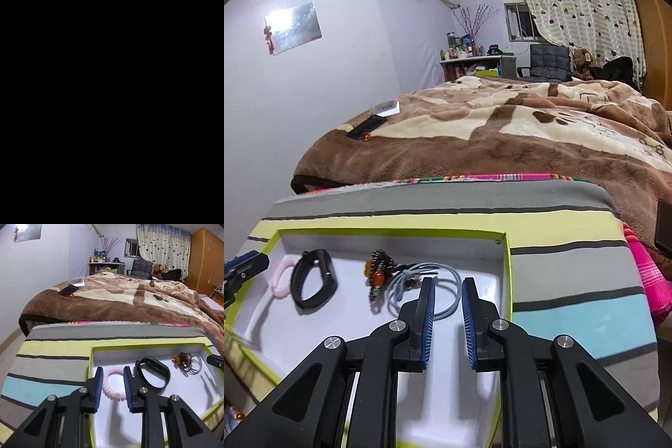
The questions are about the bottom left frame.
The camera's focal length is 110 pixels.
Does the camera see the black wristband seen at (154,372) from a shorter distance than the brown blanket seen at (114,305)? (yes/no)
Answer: Yes
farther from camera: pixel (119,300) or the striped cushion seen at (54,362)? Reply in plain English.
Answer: Of pixel (119,300) and the striped cushion seen at (54,362), the one with the larger depth is pixel (119,300).
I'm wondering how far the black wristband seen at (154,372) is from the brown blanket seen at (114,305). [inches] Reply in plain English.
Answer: Measured point to point, the brown blanket seen at (114,305) and the black wristband seen at (154,372) are 15.4 inches apart.
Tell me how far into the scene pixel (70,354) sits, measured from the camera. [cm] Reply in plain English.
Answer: From where the picture was taken, pixel (70,354) is about 19.2 centimetres away.
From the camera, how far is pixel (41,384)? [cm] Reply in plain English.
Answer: The distance from the camera to pixel (41,384) is 13.4 centimetres.
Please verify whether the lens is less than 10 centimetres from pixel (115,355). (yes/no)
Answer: No
